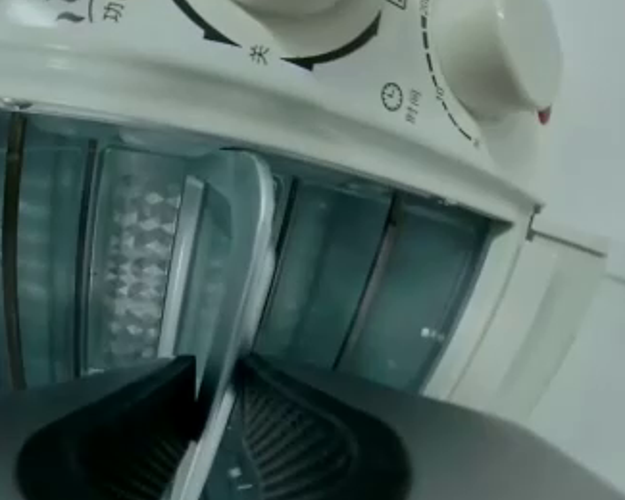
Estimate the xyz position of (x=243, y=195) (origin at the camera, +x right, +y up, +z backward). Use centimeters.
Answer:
(-2.3, 1.8, -9.5)

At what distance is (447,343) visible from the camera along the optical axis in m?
0.141

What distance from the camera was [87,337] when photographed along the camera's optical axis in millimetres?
270

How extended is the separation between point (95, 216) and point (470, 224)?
0.302 m

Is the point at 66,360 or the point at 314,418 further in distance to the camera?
the point at 66,360

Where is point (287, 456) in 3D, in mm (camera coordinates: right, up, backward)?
(-4, -63, -81)

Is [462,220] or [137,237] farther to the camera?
[137,237]

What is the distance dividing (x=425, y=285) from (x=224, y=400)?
4.57 inches

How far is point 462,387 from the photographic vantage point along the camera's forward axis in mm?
132

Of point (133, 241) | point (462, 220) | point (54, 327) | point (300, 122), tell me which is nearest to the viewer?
point (300, 122)

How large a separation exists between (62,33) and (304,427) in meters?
0.104

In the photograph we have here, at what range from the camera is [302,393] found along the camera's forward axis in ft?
0.265

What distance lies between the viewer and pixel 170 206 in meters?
0.274

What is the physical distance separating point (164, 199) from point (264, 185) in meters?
0.225

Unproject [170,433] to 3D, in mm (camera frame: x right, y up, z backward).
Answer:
(-44, -66, -85)

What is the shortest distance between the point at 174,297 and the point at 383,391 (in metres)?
0.282

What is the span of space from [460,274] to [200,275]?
255 mm

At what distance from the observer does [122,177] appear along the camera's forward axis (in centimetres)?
23.9

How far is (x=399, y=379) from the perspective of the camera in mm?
165

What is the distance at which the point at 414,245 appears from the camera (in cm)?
16.7

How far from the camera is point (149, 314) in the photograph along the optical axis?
30.4 centimetres

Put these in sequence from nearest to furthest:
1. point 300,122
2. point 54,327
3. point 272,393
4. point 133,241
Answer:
1. point 300,122
2. point 272,393
3. point 54,327
4. point 133,241

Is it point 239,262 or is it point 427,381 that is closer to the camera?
point 239,262
